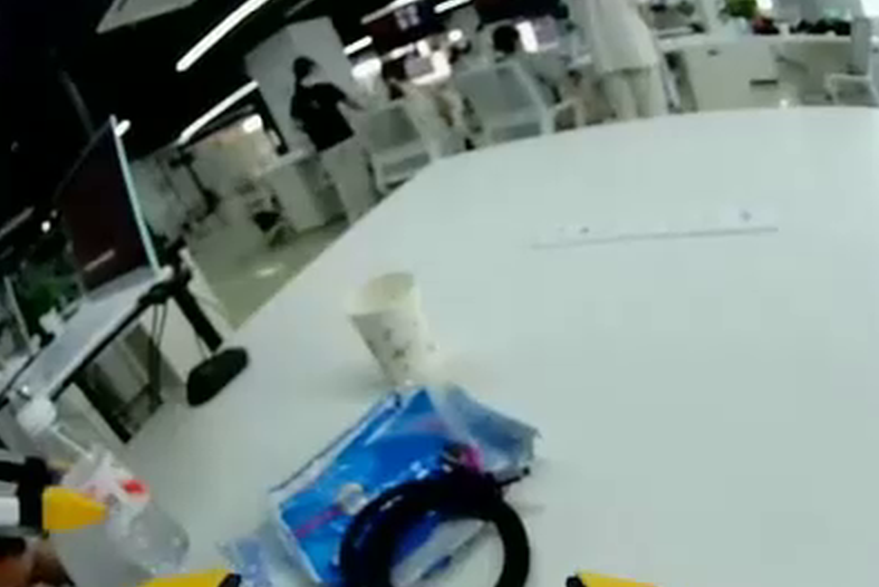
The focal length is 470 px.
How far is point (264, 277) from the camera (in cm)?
364.0
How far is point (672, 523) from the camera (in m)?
0.208
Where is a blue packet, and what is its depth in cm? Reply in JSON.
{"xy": [420, 431], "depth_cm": 30.7}
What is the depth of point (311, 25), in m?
4.218
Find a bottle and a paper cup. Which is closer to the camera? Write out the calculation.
Bottle: at (141, 532), depth ≈ 31.1 cm
Paper cup: at (404, 326), depth ≈ 38.1 cm
Compare the depths: 31.1 < 38.1
Closer to the camera: bottle
